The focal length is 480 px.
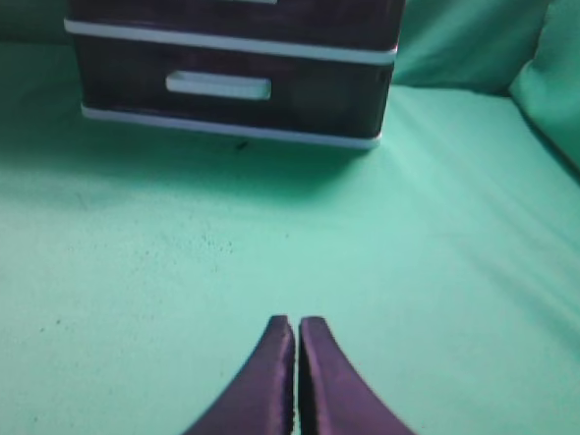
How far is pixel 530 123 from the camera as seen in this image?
55.3 cm

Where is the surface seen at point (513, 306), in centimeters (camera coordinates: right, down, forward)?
(14.6, 5.8, 31.6)

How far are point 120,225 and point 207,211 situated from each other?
0.067 m

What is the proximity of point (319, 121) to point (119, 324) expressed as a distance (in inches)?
11.12

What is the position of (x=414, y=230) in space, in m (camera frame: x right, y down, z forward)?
(0.098, 0.010, 0.381)

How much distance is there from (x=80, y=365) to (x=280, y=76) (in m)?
0.310

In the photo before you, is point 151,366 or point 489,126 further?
point 489,126

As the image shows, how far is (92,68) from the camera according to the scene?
500 mm

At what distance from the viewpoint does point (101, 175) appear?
432 millimetres

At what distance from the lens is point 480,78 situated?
0.625 meters

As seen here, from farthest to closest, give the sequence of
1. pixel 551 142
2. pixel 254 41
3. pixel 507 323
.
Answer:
1. pixel 551 142
2. pixel 254 41
3. pixel 507 323

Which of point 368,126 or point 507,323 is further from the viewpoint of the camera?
point 368,126

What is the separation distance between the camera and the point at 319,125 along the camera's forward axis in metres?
0.487

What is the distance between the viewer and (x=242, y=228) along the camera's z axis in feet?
1.232

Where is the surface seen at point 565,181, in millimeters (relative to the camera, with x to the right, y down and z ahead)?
(258, -34, 451)

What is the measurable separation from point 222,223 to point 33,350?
0.153 meters

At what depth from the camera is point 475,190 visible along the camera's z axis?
431 mm

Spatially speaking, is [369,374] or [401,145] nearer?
[369,374]

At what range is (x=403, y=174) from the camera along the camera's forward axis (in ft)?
1.481

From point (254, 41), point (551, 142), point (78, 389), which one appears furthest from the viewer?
point (551, 142)

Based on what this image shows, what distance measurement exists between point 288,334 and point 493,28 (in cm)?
60.0

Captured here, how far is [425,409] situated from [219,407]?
0.679 feet

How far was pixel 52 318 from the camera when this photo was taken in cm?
29.6
